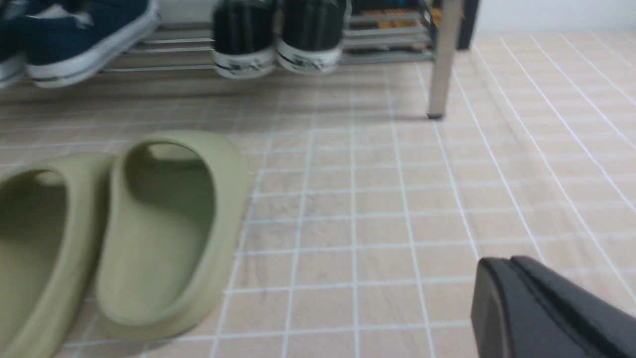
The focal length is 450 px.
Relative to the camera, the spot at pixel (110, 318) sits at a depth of 30 cm.
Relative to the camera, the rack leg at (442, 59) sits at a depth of 50 cm.
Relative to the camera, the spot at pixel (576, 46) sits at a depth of 67 cm.
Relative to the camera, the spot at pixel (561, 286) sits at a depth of 10 cm.
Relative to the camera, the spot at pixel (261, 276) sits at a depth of 36 cm.
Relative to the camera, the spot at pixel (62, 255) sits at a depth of 33 cm.
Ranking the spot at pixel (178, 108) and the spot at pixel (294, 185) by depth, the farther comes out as the spot at pixel (178, 108).
